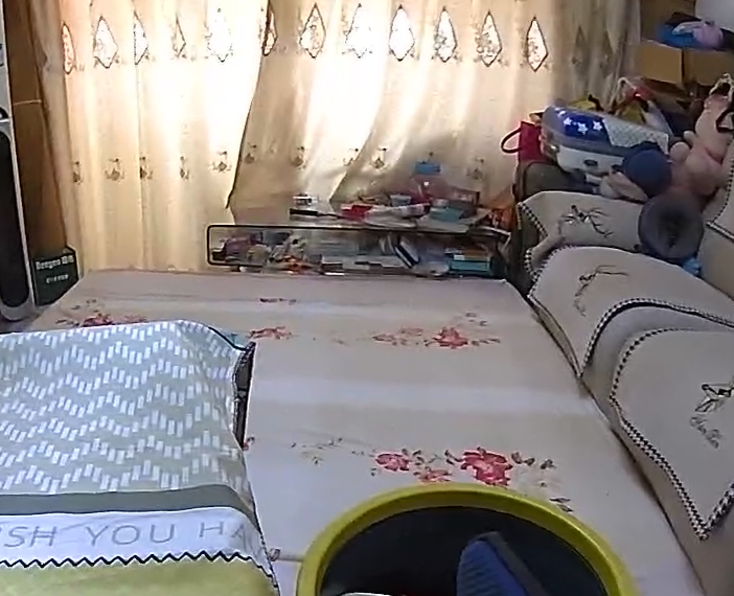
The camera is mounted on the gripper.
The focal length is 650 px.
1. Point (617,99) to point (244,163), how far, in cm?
175.8 cm.
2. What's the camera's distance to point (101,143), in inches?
110.2 in.
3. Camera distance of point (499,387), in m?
1.744 m.
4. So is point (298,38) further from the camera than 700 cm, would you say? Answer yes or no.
No.
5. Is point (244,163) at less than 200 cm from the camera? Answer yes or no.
No.
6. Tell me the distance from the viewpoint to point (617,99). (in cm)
267.9 cm.
